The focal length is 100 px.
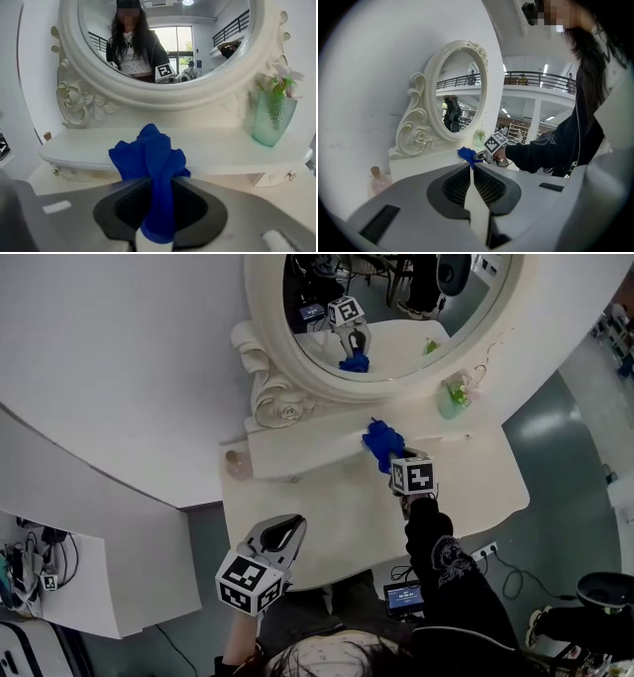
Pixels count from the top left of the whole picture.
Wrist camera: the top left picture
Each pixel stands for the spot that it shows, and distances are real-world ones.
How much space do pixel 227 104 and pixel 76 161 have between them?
31.4 centimetres

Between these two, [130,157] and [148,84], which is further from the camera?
[148,84]

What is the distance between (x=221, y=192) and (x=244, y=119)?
7.61 inches

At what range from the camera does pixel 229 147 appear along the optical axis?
15.0 centimetres

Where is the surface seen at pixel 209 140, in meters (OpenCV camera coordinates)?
(0.101, 0.028, 0.176)

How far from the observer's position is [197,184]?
0.081m

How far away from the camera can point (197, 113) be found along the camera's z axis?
195mm

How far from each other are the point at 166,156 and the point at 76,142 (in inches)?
8.86

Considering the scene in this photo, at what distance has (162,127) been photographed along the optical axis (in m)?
0.217

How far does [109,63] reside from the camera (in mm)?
184

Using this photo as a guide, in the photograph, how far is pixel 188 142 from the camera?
0.176m

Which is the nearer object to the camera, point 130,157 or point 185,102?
point 130,157

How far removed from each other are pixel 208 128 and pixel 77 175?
327 millimetres

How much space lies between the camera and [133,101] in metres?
0.191

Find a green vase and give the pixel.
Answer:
[271,118]

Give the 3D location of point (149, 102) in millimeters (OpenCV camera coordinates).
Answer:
(-17, -46, 189)

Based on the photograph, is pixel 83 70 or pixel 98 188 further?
pixel 83 70

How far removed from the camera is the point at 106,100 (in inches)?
8.15
